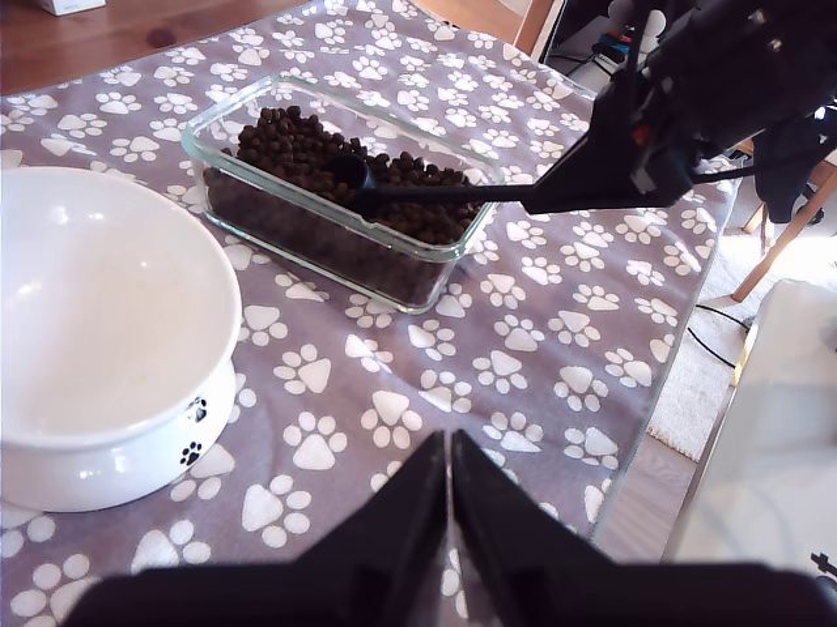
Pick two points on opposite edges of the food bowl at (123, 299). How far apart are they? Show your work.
Physical size ≈ 14.6 cm
Edges: (119, 503), (121, 178)
Size in the image = √((121 - 119)² + (503 - 178)²) = 325 px
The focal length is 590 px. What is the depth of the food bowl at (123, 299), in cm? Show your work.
Distance from the camera = focal length × physical size / size in the image = 590 × 14.6 / 325 = 26.5 cm
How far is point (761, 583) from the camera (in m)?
0.05
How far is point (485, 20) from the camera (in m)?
0.79
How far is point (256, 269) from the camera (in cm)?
36.2
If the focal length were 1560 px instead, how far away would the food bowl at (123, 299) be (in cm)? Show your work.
Distance from the camera = focal length × physical size / size in the image = 1560 × 14.6 / 325 = 70.1 cm
